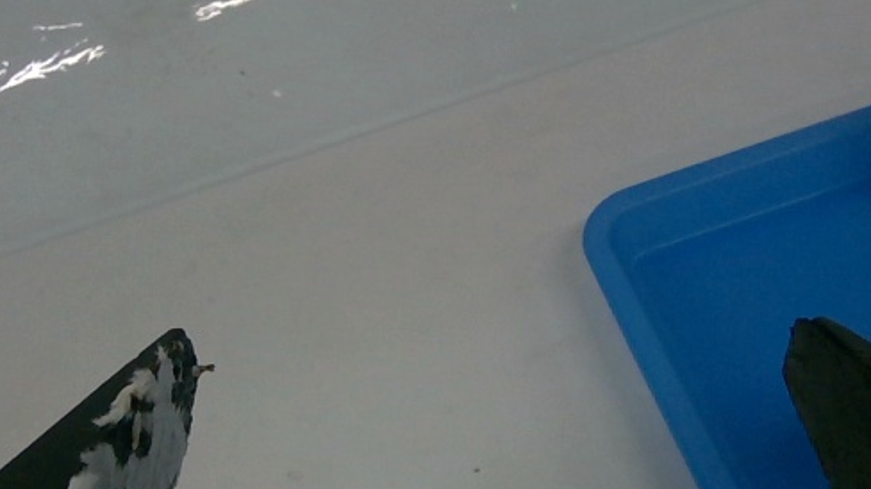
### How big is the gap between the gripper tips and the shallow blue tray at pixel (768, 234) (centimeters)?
32.0 centimeters

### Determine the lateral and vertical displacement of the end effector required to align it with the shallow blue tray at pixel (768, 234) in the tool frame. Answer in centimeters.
right by 16.6 centimeters, down by 14.0 centimeters

